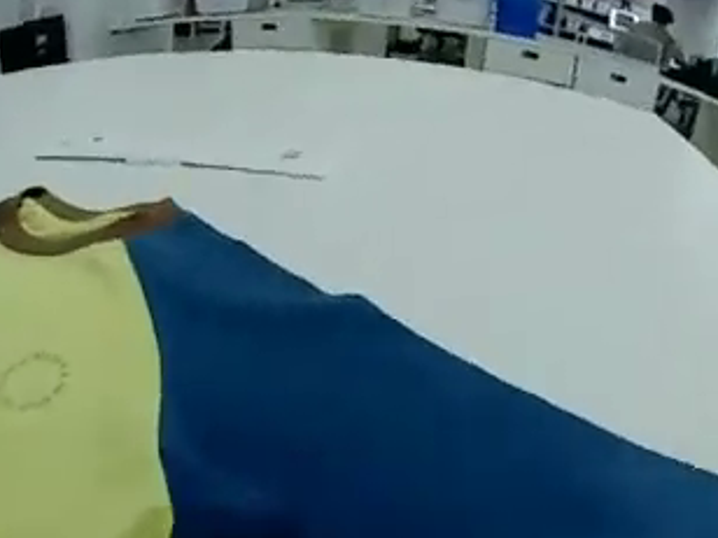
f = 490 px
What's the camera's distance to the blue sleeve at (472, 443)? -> 14.9 cm from the camera.
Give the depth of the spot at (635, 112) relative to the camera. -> It's about 68.0 cm away.
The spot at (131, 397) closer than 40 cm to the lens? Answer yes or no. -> yes
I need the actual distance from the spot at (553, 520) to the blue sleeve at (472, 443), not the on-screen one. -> Best guess: 3.8 cm.
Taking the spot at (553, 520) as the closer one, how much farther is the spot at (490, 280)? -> That's about 12.0 cm.
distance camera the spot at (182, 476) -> The depth is 12.9 cm.
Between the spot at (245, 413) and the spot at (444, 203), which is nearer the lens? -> Looks like the spot at (245, 413).
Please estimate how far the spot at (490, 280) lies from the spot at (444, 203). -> The distance is about 8.4 cm.
